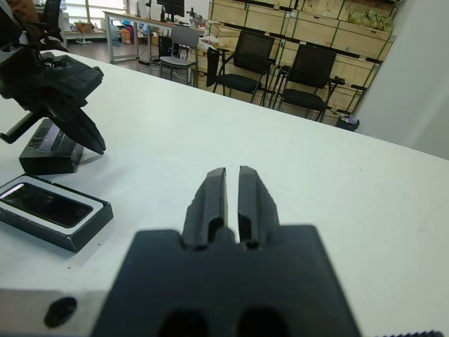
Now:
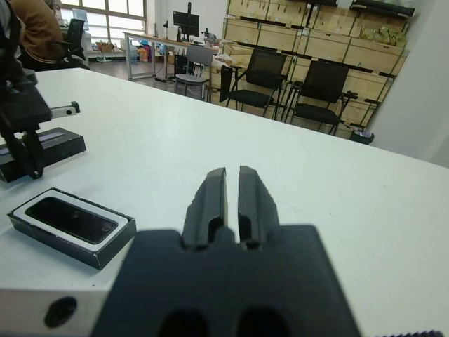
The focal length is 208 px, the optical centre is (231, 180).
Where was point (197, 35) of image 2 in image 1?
[182, 15]
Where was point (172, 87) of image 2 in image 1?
[156, 70]
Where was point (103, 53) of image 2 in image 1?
[82, 34]
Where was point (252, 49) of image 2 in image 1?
[239, 31]
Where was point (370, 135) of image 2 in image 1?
[356, 121]
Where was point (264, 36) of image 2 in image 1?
[251, 17]
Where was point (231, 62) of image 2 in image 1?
[217, 45]
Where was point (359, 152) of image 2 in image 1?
[340, 136]
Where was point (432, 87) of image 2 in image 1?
[417, 73]
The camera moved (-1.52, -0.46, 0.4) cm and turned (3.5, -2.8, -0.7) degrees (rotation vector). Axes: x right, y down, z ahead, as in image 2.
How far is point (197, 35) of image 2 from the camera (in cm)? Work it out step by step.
In image 1: (182, 15)
Lens distortion: small
Without the rotation = (182, 15) rotated by (-3.5, 2.8, 0.7) degrees = (196, 36)
Disparity in x = 196 - 197 = -1 px, too small to triangulate
Depth ≈ 354.2 cm
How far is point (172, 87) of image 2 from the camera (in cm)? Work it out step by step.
In image 1: (156, 70)
Lens distortion: small
Without the rotation = (156, 70) rotated by (-3.5, 2.8, 0.7) degrees = (171, 87)
Disparity in x = 171 - 172 = -1 px, too small to triangulate
Depth ≈ 347.8 cm
